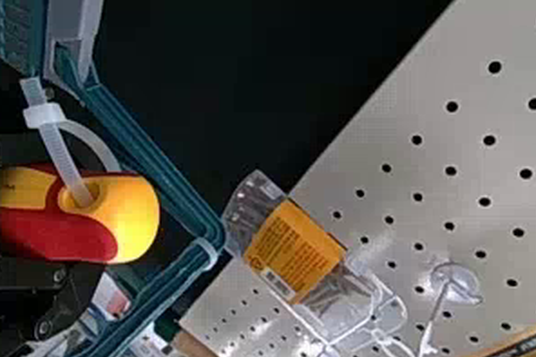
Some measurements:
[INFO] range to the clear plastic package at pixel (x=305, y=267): 212 mm
